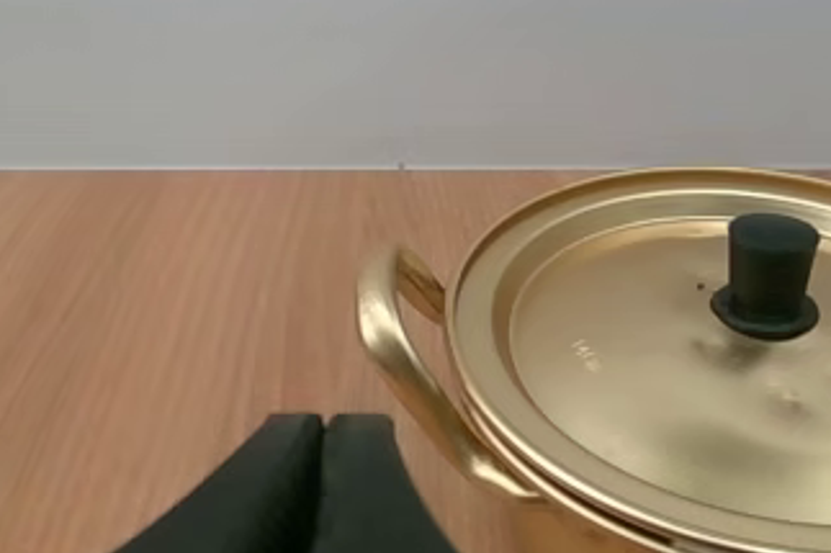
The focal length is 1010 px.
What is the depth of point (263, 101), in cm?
49.3
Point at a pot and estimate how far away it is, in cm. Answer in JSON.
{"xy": [775, 412], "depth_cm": 23.6}
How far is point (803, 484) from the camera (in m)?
0.220
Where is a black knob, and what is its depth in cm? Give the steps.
Pixel: (765, 304)
Edges: (764, 338), (768, 214)
Span in the image = √((768 - 764)² + (338 - 214)²) = 124 px
Physical span ≈ 3.2 cm
Depth = focal length × physical span / span in the image = 1010 × 3.2 / 124 = 26.1 cm
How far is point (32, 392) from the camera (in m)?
0.353
